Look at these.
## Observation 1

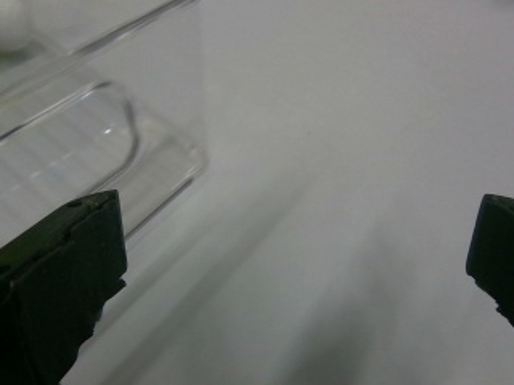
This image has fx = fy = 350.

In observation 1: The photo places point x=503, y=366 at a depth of 0.120 m.
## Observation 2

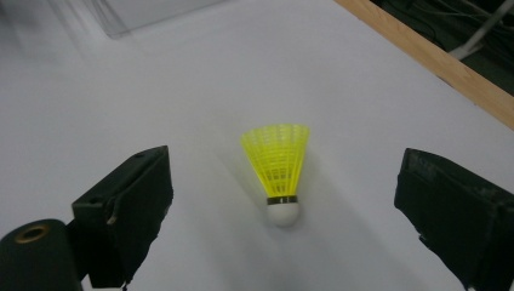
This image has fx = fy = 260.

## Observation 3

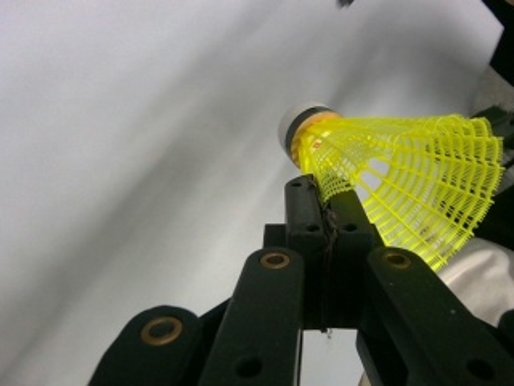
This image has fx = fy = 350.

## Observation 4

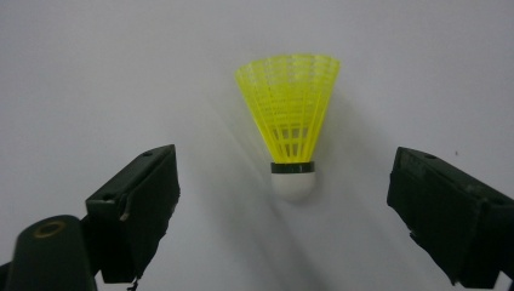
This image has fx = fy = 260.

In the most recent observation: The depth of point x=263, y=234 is 0.164 m.
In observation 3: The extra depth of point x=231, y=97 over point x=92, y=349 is 0.062 m.
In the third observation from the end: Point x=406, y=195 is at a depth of 0.085 m.
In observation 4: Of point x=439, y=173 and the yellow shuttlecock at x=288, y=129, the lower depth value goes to point x=439, y=173.
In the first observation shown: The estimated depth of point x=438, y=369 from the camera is 0.117 m.
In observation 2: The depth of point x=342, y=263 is 0.218 m.
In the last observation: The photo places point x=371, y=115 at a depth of 0.188 m.
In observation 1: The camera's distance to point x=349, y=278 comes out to 0.131 m.
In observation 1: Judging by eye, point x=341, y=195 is 0.151 m from the camera.
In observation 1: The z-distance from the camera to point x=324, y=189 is 0.152 m.
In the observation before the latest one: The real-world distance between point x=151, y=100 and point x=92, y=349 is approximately 0.153 m.
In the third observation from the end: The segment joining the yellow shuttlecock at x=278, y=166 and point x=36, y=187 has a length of 0.211 m.
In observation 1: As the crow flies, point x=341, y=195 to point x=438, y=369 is 0.073 m.
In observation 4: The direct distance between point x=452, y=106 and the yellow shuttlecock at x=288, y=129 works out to 0.135 m.
